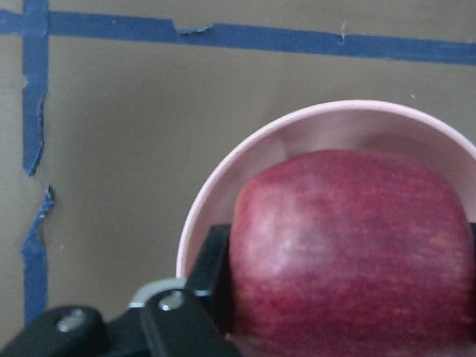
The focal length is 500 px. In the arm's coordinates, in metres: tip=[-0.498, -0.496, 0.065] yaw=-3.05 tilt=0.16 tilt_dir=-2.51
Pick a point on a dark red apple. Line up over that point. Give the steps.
Dark red apple: pixel (355, 267)
Going straight down, the gripper lands at: (346, 250)
Offset right in the picture ≈ -0.005 m
Offset up in the picture ≈ 0.011 m (as if seen from straight overhead; perspective puts the point's pixel below the landing spot)
Picture right, in the arm's axes = (cos(yaw), sin(yaw)) = (cos(-3.05), sin(-3.05)) = (-0.996, -0.091)
Picture up, in the arm's axes = (-sin(yaw), cos(yaw)) = (0.091, -0.996)
Move = offset right * picture right + offset up * picture up = -0.005 * (-0.996, -0.091) + 0.011 * (0.091, -0.996) = (0.006, -0.011) m
Target = tip + move = (-0.498, -0.496) + (0.006, -0.011) = (-0.492, -0.507) m
Distance to move = sqrt(0.006^2 + (-0.011)^2) = 0.013 m
Lined up to begin with (within 0.02 m)? 0.013 < 0.02, so yes
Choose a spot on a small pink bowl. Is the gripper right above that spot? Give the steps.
Small pink bowl: pixel (373, 125)
Going straight down, the gripper lands at: (346, 250)
Offset right in the picture ≈ 0.020 m
Offset up in the picture ≈ 0.034 m
Picture right, in the arm's axes = (cos(yaw), sin(yaw)) = (cos(-3.05), sin(-3.05)) = (-0.996, -0.091)
Picture up, in the arm's axes = (-sin(yaw), cos(yaw)) = (0.091, -0.996)
Move = offset right * picture right + offset up * picture up = 0.020 * (-0.996, -0.091) + 0.034 * (0.091, -0.996) = (-0.017, -0.036) m
Target = tip + move = (-0.498, -0.496) + (-0.017, -0.036) = (-0.515, -0.532) m
Distance to move = sqrt((-0.017)^2 + (-0.036)^2) = 0.040 m
Lined up (within 0.02 m)? 0.040 >= 0.02, so no
